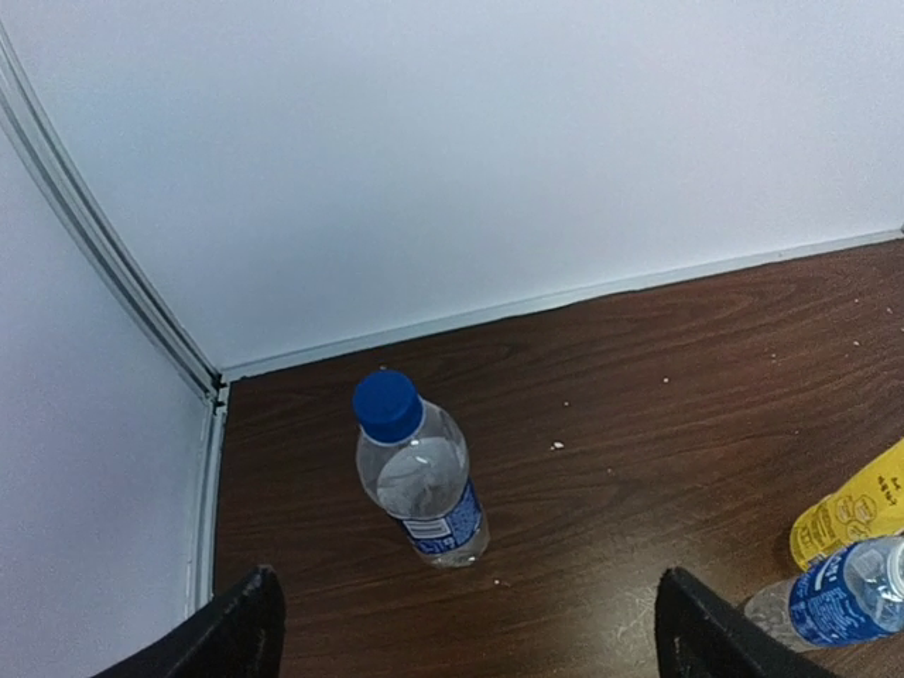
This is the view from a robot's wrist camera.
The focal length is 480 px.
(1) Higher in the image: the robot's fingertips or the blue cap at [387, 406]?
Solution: The blue cap at [387, 406].
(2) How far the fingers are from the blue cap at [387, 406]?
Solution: 12.6 cm.
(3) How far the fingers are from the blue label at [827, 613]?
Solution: 24.5 cm.
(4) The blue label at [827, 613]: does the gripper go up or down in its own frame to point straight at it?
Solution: Down.
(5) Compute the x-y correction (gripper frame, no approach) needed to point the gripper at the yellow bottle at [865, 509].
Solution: Right 27.7 cm, then down 11.0 cm.
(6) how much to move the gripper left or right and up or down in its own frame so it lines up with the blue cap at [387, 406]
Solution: Left 3.7 cm, then down 2.2 cm.
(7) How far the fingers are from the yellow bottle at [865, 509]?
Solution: 31.8 cm.
